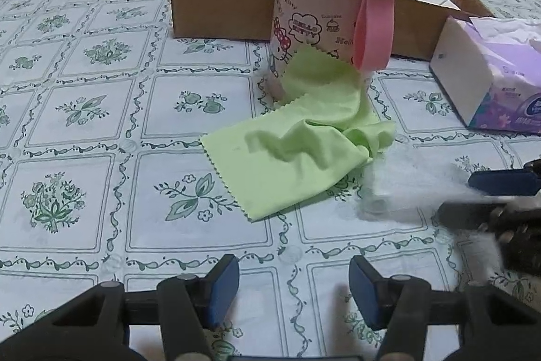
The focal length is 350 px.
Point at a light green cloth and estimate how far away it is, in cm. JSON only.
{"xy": [299, 157], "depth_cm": 22.1}
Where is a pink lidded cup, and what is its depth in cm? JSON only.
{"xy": [332, 6], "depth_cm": 19.6}
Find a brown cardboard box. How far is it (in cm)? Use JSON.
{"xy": [220, 6], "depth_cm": 28.6}
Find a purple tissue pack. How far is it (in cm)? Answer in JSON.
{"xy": [511, 81], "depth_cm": 23.6}
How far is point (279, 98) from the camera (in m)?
0.267
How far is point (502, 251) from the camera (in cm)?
14.7
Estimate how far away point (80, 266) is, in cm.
16.7
